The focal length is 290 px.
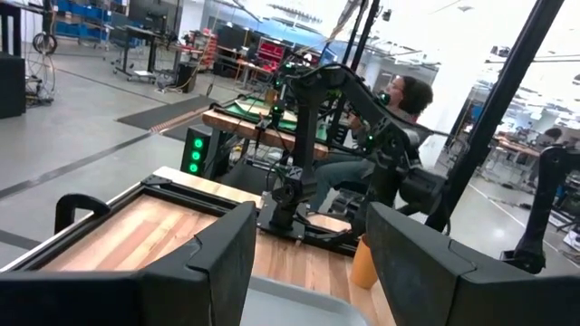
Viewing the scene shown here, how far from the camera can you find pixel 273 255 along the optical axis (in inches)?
26.29

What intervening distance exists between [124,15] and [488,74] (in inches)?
248.52

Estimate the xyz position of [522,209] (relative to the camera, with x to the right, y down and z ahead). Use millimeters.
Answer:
(3721, 716, 4681)

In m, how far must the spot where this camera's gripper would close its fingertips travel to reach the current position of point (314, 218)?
0.756

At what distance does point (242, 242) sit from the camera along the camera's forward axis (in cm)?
8.1

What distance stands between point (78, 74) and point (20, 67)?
2.179 meters

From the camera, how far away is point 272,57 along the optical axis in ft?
17.684

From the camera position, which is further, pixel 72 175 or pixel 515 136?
pixel 515 136

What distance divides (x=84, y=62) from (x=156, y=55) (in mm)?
1294

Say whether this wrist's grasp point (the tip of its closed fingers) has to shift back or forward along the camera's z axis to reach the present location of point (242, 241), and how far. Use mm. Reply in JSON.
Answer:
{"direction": "back", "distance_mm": 28}

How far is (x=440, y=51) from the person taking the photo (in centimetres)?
483.5

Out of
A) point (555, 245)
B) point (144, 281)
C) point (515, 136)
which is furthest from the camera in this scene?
point (515, 136)

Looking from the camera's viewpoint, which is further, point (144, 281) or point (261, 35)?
point (261, 35)

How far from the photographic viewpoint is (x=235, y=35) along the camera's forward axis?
541.3cm

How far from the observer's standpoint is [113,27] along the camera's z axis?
5.231m

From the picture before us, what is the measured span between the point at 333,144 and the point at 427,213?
1.124m

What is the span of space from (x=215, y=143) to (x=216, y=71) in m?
3.929

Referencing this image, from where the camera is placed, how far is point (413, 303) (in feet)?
0.244

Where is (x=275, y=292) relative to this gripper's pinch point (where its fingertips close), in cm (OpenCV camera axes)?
(-4.2, 22.6, 45.2)

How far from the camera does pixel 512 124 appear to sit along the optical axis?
186.81 inches

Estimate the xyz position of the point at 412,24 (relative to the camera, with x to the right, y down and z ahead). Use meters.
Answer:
(2.031, -2.362, 4.891)

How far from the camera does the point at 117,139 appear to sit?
3.124m

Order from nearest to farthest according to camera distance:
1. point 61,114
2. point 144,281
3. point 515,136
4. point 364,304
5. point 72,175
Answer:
1. point 144,281
2. point 364,304
3. point 72,175
4. point 61,114
5. point 515,136

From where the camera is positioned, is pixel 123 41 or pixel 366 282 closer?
pixel 366 282

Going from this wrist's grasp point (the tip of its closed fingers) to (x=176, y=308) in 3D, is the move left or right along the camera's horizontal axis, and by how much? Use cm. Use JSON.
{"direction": "left", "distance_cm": 2.8}

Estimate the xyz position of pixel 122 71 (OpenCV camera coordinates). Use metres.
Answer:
(-3.182, -1.775, 5.472)

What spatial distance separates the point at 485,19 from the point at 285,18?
3195 mm
